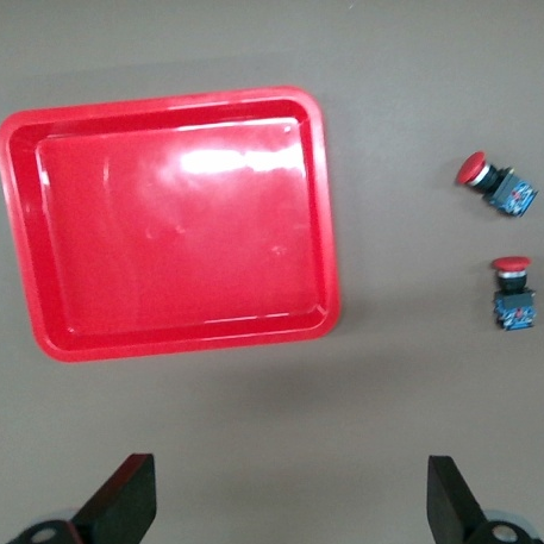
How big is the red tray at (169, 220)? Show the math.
Physical size ≈ 33.2 cm
Opposite edges: (14, 240), (331, 210)
Apparent size = sqrt((331 - 14)^2 + (240 - 210)^2) = 318 px
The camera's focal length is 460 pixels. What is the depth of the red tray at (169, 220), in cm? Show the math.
Distance from the camera = focal length * physical size / apparent size = 460 * 33.2 / 318 = 48.0 cm
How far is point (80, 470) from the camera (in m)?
0.548
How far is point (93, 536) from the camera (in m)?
0.112
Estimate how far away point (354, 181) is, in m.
0.505
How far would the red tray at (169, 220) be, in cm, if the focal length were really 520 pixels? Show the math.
Distance from the camera = focal length * physical size / apparent size = 520 * 33.2 / 318 = 54.3 cm
